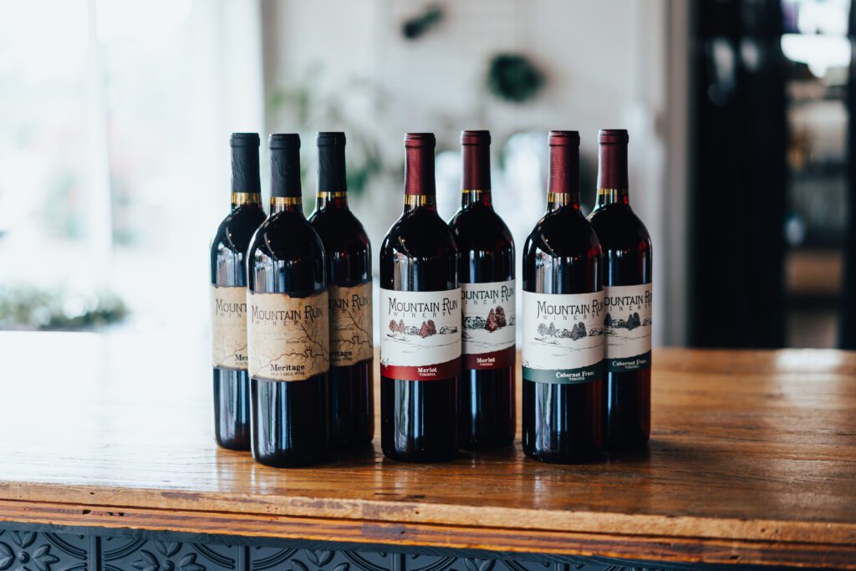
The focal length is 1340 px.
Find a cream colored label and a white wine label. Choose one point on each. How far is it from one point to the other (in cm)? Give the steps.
Cream colored label: pixel (287, 335), depth ≈ 121.7 cm
White wine label: pixel (420, 333), depth ≈ 122.6 cm
Gap across the image ≈ 12.0 cm
Depth gap = 122.6 - 121.7 = 0.9 cm
Distance = √(gap across the image² + depth gap²) = √(12.0² + 0.9²) = 12.0 cm
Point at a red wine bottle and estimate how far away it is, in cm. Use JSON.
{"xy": [287, 324], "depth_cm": 121.6}
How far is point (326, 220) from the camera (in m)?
1.281
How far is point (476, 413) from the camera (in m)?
1.294
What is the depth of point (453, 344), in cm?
124.1
